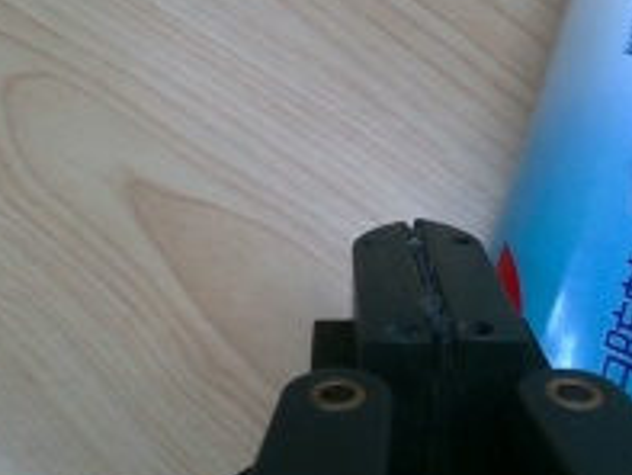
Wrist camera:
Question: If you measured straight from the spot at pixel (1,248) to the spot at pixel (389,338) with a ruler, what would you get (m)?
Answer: About 0.105 meters

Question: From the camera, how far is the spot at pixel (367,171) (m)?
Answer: About 0.148 meters

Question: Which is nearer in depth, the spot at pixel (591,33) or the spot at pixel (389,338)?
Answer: The spot at pixel (389,338)

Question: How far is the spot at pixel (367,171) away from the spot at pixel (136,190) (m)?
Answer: About 0.050 meters

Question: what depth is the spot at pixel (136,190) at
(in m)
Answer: About 0.152 meters

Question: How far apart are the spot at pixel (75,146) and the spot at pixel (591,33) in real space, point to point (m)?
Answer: About 0.110 meters

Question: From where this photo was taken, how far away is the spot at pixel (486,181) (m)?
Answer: About 0.144 meters

